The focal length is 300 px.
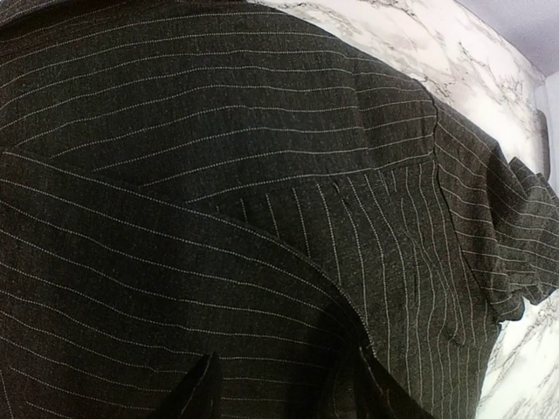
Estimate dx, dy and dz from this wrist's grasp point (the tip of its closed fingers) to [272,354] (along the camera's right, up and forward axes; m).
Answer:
(-0.007, -0.011, 0.033)

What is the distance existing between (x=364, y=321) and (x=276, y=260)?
5.8cm

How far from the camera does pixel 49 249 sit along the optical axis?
89mm

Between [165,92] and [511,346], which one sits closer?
[165,92]

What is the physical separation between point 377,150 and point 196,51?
0.108 metres

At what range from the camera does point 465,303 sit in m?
0.177

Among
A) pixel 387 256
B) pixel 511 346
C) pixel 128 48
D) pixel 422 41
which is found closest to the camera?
pixel 128 48

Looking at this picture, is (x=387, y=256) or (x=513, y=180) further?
(x=513, y=180)

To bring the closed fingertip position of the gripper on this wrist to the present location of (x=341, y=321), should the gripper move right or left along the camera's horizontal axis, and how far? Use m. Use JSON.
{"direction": "right", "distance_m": 0.026}

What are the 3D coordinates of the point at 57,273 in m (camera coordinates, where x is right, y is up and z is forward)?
(-0.089, -0.023, 0.090)

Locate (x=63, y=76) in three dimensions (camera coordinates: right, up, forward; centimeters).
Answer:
(-9.9, 6.2, 9.6)

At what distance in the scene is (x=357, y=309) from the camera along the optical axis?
0.138 metres

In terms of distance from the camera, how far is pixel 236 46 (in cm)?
12.7

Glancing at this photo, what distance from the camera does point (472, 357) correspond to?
186mm

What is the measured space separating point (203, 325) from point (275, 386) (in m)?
0.049

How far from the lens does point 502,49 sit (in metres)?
0.260

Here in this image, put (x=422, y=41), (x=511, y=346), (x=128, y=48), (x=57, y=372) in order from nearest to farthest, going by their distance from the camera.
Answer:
(x=57, y=372)
(x=128, y=48)
(x=422, y=41)
(x=511, y=346)

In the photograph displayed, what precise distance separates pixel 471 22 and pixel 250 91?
298 millimetres

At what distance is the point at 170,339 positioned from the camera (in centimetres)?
10.7

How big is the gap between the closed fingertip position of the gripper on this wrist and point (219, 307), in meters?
0.039

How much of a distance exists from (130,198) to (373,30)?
0.190 m

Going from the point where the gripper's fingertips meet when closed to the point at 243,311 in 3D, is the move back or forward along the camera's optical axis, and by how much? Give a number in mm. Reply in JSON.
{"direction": "forward", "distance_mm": 27}

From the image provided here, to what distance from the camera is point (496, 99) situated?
0.234m

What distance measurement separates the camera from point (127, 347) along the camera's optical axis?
100 millimetres

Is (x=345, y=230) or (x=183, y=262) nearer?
(x=183, y=262)

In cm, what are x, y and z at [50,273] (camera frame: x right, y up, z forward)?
(-9.2, -2.3, 8.9)

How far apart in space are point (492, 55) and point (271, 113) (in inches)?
11.88
